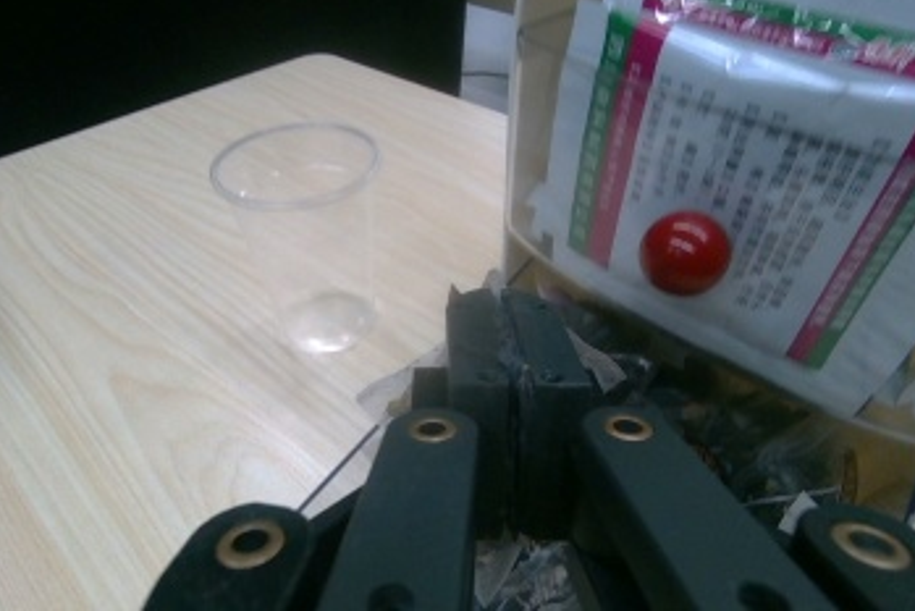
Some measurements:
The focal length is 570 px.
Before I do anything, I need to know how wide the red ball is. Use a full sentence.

Measured across, the red ball comes to 1.7 cm.

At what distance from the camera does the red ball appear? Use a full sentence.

The camera is separated from the red ball by 11.2 cm.

